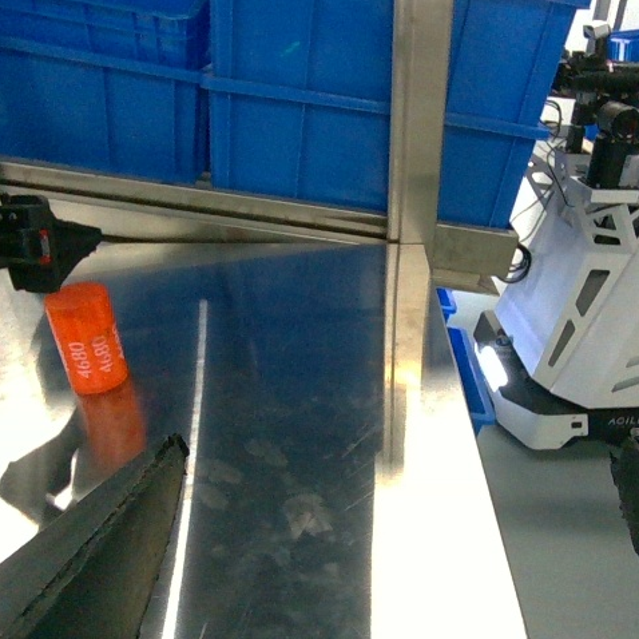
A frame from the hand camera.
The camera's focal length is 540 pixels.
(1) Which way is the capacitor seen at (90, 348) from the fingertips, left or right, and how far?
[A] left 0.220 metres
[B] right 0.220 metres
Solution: [A] left 0.220 metres
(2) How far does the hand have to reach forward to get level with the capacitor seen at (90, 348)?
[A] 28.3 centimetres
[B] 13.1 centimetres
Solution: [A] 28.3 centimetres
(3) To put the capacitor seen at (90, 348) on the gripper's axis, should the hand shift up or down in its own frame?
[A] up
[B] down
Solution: [B] down
